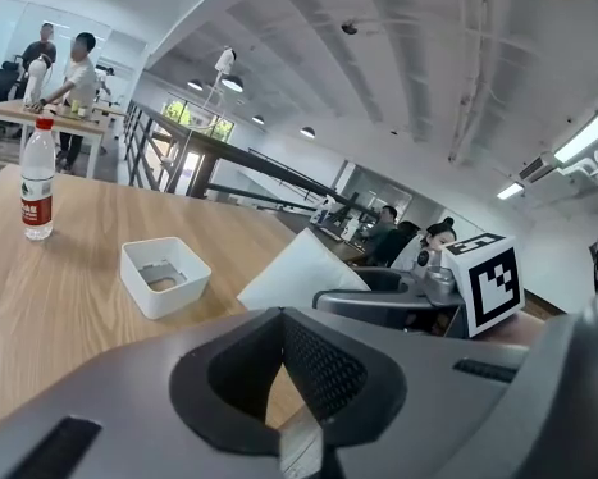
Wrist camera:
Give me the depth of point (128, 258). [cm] The depth is 24.5cm.
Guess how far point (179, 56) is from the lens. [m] I'd estimate 3.371m.
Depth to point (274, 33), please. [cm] 243.6cm.
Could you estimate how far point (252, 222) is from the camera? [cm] Estimated at 86.7cm.
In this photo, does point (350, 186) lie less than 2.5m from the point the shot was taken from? no
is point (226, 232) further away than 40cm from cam yes
